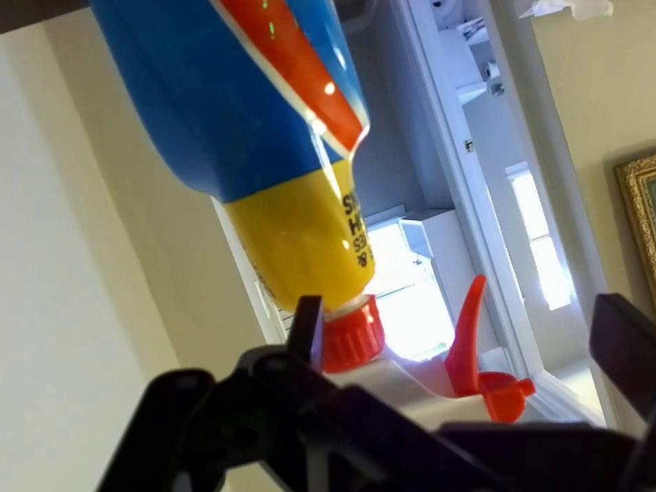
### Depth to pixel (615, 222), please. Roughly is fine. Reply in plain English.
That's 1.2 metres.

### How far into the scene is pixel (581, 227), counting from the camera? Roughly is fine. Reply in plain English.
It's roughly 1.2 metres from the lens.

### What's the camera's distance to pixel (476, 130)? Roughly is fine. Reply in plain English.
Estimated at 2.5 metres.

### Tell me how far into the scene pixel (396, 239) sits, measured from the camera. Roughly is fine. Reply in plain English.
That's 2.7 metres.

